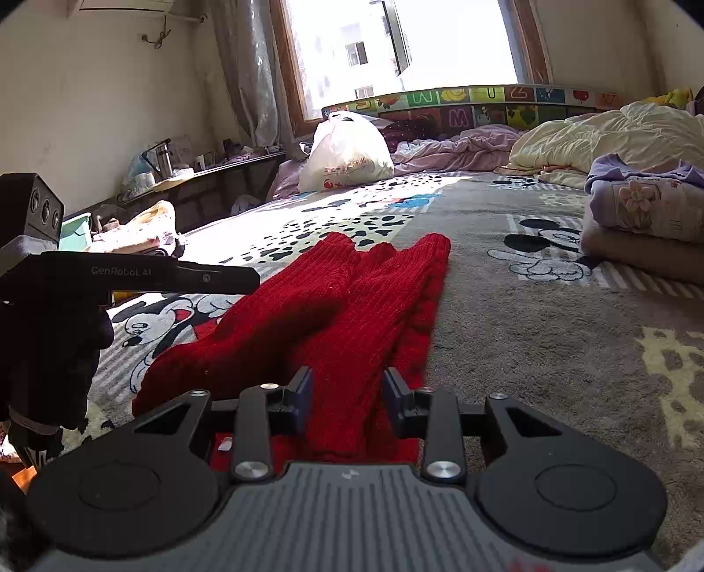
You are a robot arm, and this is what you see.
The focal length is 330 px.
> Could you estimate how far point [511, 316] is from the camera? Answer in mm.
It's roughly 259mm from the lens.
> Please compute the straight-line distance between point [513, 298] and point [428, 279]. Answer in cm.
Around 8.7cm, point to point.
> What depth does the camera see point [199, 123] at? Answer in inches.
Looks like 79.8in.
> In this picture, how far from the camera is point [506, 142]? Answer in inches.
Depth: 44.4in.
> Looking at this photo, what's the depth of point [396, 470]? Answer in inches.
Somewhere near 2.2in.
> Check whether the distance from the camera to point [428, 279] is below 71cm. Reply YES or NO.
YES.
